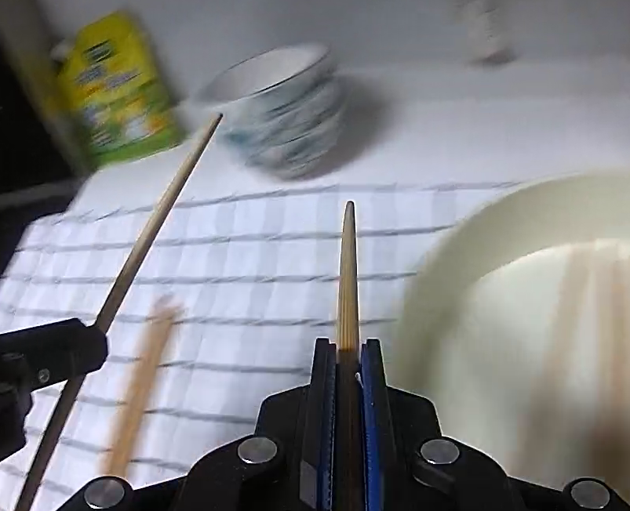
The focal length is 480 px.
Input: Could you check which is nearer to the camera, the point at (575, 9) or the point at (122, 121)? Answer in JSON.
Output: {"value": "point at (575, 9)"}
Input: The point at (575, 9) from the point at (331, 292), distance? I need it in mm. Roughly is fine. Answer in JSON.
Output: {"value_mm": 370}
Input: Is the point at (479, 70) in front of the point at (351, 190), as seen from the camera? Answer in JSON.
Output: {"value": false}
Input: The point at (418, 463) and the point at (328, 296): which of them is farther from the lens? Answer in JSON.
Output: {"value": "point at (328, 296)"}
